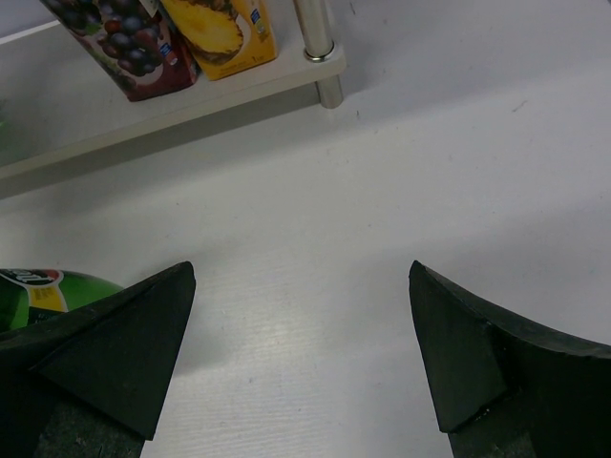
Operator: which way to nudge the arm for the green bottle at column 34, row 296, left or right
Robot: left
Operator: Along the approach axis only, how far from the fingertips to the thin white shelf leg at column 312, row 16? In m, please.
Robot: roughly 0.238 meters
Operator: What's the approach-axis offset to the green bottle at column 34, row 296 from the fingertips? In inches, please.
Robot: roughly 1.1 inches
